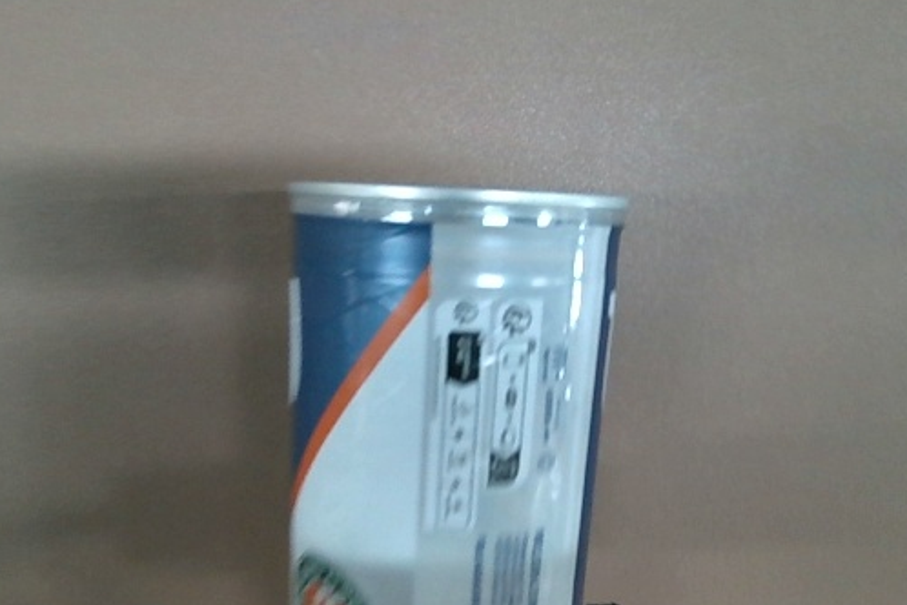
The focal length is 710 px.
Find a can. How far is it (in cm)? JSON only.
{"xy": [448, 469], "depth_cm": 14.2}
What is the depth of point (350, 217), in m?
0.133
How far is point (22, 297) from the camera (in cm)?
20.3
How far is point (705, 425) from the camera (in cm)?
21.8
